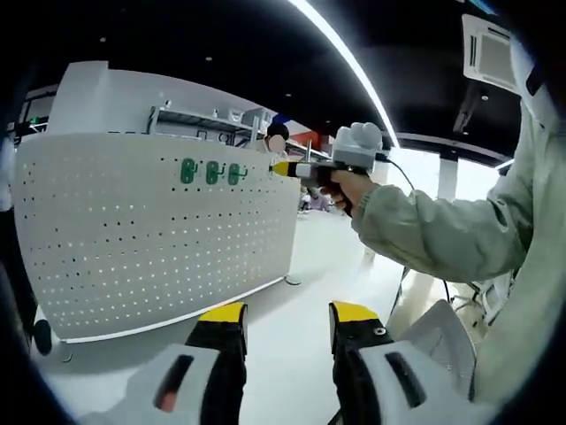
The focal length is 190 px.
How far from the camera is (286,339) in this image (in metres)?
0.330

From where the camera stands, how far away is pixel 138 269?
0.243 meters

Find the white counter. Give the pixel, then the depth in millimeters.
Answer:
[292, 301], 471 millimeters

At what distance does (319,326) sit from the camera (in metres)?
0.378

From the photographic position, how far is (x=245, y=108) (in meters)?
3.065

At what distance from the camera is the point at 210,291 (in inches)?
14.84

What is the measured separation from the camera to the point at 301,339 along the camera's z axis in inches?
13.07

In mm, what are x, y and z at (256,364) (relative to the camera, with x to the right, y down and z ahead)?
(-53, 262, 254)

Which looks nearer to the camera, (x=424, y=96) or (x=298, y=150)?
(x=424, y=96)

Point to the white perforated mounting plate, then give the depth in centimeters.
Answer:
[150,239], 25.7 centimeters

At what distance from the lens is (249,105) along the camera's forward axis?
3125mm

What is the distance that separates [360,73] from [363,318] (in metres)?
2.620

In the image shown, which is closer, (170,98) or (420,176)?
(170,98)

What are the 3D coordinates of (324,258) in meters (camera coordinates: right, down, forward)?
(0.167, 0.185, 0.797)

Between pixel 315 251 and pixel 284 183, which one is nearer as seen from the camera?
pixel 284 183

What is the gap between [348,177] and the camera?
0.262 meters

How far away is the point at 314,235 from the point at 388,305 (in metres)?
0.711

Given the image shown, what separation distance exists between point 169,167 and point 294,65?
9.477 ft

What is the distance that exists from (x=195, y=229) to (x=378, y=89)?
11.840ft

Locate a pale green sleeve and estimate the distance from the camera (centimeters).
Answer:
(442, 239), 18.2 centimeters
